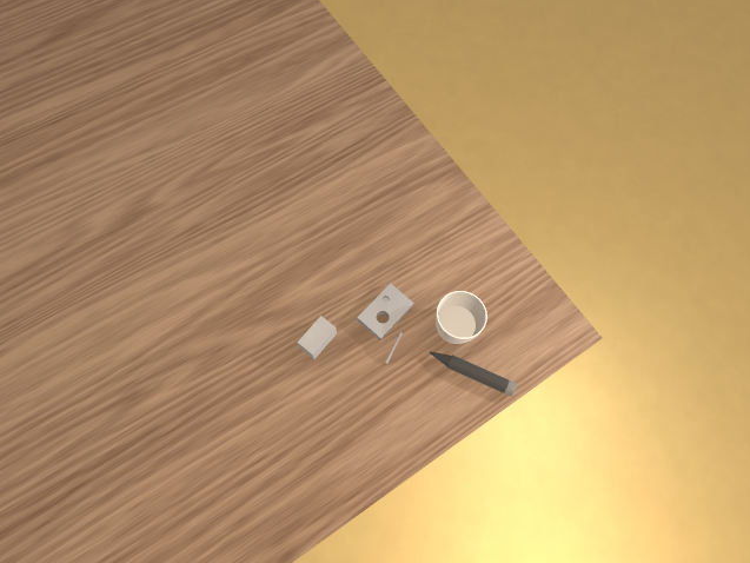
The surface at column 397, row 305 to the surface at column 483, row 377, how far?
around 5.3 inches
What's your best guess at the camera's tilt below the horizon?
around 68°
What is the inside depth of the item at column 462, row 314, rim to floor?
around 1.5 inches
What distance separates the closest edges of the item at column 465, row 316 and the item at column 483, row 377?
around 0.5 inches
